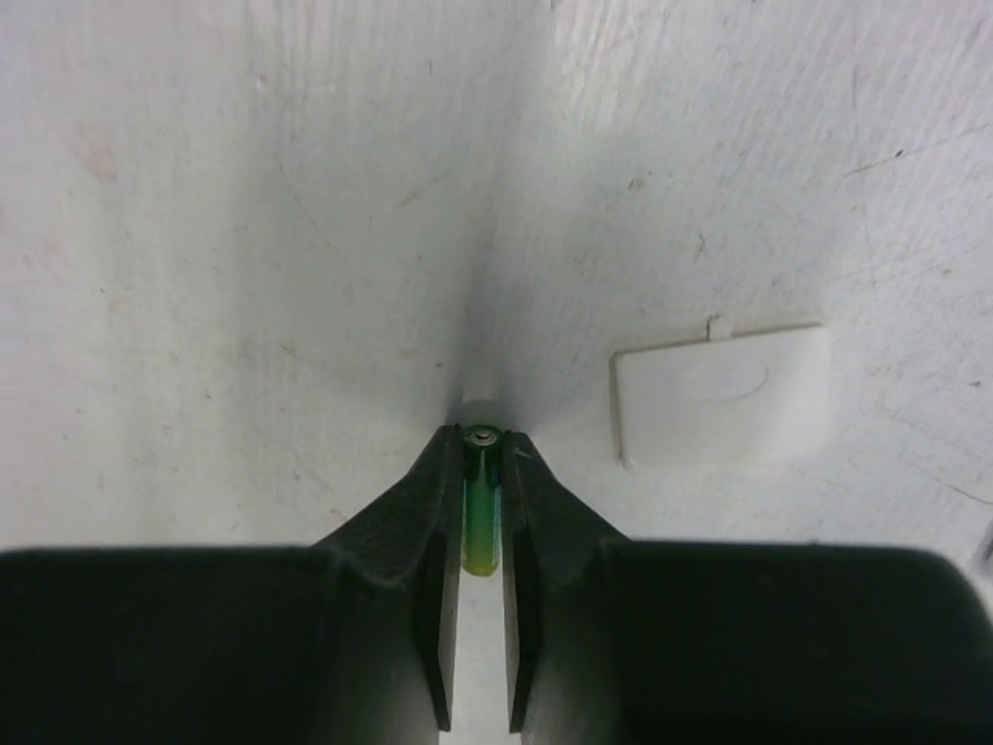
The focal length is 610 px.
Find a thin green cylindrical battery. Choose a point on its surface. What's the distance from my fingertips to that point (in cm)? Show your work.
Where the fingertips would meet: pixel (481, 447), depth ≈ 14.9 cm
Thin green cylindrical battery: pixel (481, 503), depth ≈ 14.0 cm
Forward = object depth − fingertip depth = 14.0 − 14.9 = -0.9 cm
Right of the fingertips ≈ 0.0 cm
Down from the fingertips ≈ 1.2 cm
Straight-line distance = √(forward² + right² + down²) = √((-0.9)² + 0.0² + 1.2²) = 1.5 cm
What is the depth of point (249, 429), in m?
0.15
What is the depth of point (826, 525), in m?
0.17
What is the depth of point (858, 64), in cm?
11.2
